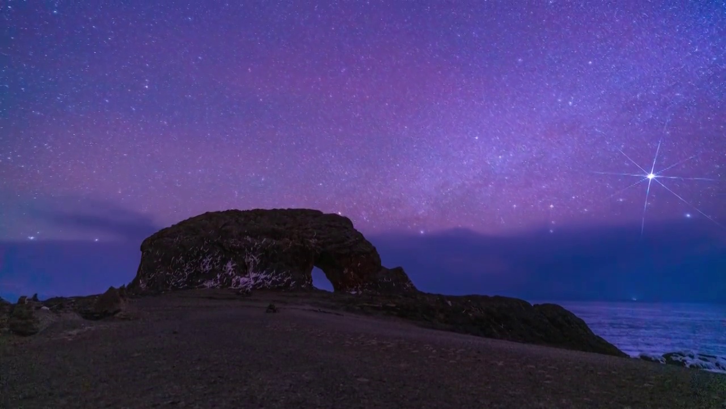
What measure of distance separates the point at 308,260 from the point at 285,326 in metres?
12.2

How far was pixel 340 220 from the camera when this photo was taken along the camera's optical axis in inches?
968

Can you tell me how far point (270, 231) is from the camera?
21469 millimetres

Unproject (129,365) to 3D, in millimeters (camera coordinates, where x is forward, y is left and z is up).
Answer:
(5984, 3136, -2160)

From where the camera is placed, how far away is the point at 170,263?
756 inches

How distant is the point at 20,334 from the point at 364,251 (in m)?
15.3

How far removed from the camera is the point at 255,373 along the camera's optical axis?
545 cm

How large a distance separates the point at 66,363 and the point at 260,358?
8.94 feet

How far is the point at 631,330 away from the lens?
3884 centimetres

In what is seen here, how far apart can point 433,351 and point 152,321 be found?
6438mm

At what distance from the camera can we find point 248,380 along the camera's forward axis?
5148 mm

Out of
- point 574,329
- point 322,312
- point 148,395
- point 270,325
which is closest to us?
point 148,395

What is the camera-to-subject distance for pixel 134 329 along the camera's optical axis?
351 inches

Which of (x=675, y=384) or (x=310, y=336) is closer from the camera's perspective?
(x=675, y=384)

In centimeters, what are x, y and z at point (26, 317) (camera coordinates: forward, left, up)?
(868, 655, -219)

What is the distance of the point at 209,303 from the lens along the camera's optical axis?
13.9 meters

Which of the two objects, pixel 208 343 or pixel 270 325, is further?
pixel 270 325

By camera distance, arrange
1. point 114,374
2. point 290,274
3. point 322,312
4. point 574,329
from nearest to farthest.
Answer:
point 114,374
point 322,312
point 574,329
point 290,274

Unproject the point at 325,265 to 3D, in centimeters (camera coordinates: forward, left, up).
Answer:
(2273, 190, -311)

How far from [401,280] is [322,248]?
13.7 feet

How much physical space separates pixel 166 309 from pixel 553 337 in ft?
43.4

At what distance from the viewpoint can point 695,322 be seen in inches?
2024
